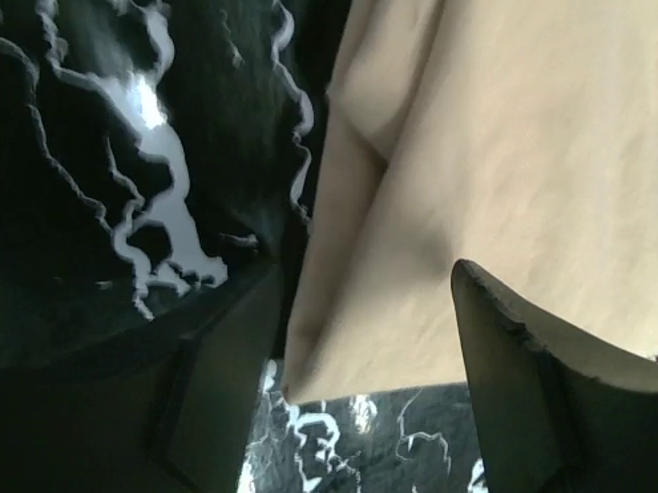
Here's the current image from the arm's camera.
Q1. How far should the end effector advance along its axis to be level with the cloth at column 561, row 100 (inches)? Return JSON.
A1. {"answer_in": 1.8}

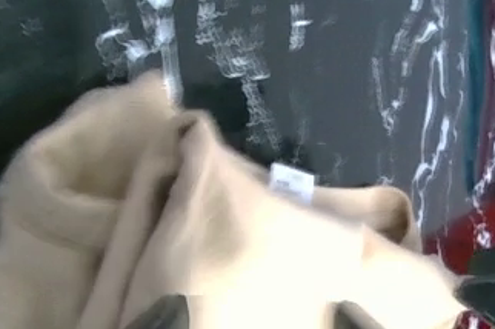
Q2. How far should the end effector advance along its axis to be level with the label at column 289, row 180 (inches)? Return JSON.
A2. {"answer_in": 3.0}

